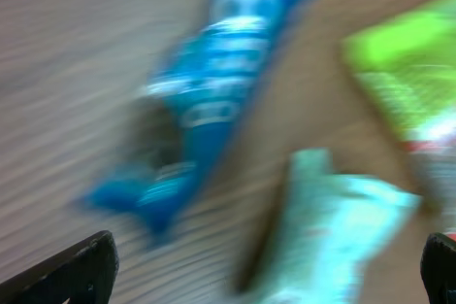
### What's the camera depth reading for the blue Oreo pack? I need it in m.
0.180

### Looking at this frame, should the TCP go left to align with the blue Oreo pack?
Yes

